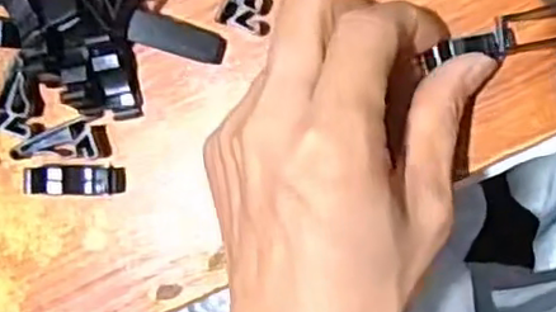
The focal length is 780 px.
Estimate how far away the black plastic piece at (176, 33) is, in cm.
26.4
